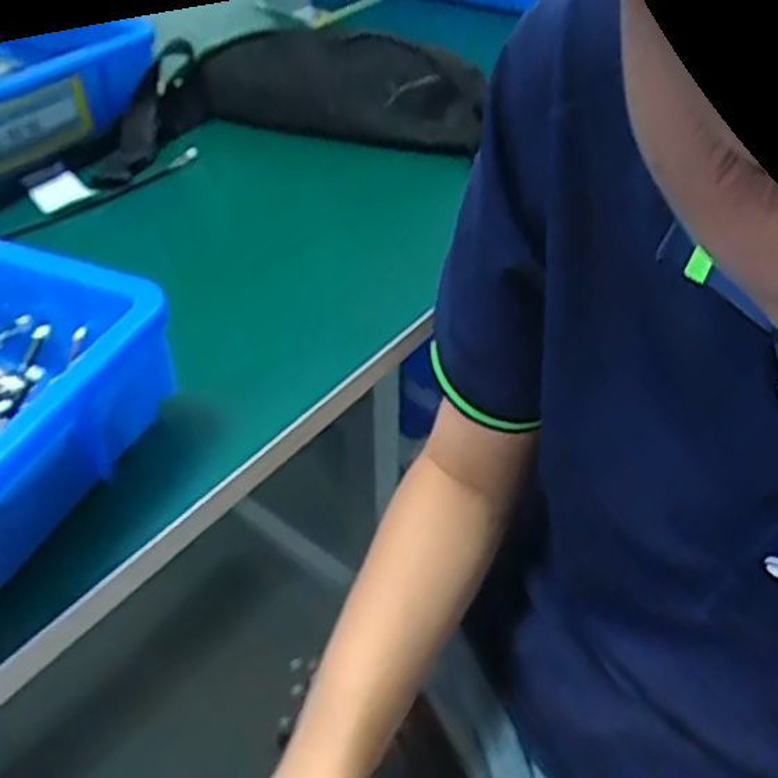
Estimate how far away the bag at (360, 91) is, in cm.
67.7
